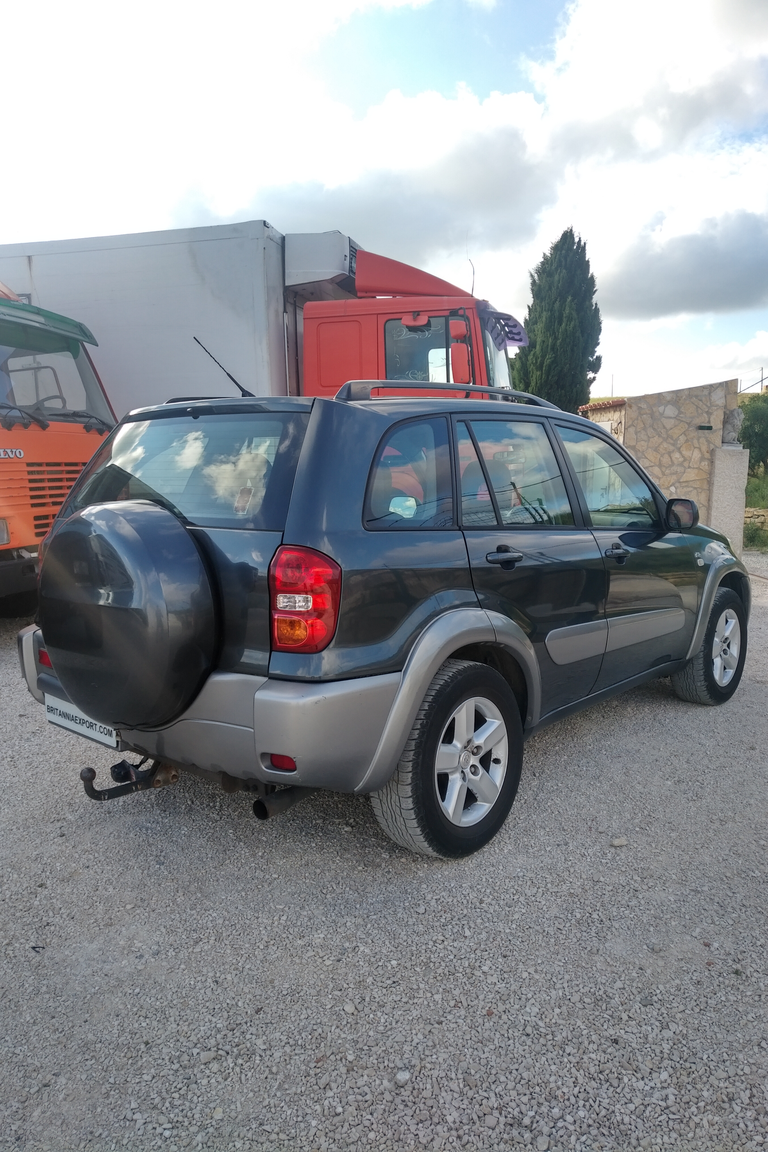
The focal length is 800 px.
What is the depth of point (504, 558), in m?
2.797
